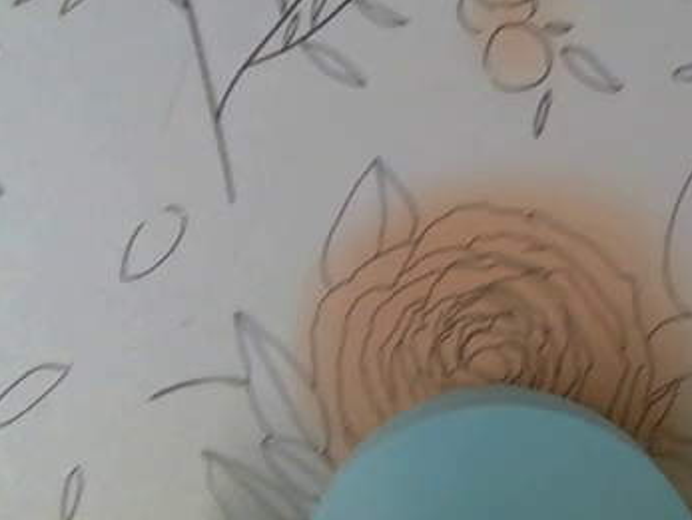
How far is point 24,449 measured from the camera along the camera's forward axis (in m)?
0.101

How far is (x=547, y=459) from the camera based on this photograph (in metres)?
0.067

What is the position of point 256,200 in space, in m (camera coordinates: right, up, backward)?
(-0.011, 0.007, -0.097)

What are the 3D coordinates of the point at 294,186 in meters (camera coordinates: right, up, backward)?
(-0.006, 0.009, -0.097)

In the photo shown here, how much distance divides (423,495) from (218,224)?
0.147ft

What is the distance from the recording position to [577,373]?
0.091m

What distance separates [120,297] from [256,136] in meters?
0.026

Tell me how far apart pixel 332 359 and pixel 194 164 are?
0.029 metres

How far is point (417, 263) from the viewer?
0.094 meters

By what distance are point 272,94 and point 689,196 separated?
2.05 inches

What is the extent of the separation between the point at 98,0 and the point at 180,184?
25mm

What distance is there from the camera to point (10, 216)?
0.101 m

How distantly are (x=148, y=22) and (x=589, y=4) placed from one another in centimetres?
5.4

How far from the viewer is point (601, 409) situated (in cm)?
9.1

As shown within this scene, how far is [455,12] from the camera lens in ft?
0.309

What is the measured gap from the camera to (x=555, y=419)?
0.068 metres

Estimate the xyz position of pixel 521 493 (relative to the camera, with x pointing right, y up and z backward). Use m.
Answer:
(0.015, -0.021, -0.067)

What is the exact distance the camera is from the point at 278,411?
96 mm
